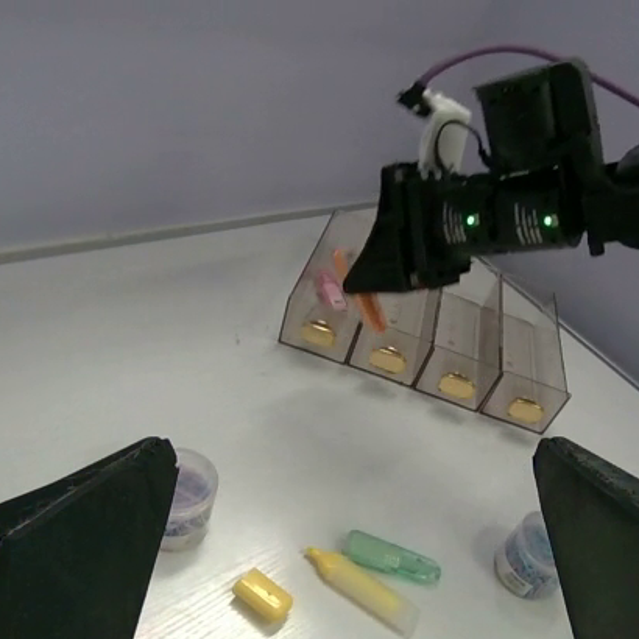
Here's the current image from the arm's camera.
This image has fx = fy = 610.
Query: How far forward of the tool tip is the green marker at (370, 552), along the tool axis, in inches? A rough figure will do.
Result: 5 in
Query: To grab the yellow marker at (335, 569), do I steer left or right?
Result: left
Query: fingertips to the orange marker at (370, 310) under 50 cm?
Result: yes
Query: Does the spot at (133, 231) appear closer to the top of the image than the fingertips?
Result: yes
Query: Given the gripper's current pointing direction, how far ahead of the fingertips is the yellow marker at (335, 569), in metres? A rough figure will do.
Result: 0.10 m
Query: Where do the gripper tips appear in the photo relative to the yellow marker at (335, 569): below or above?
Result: above
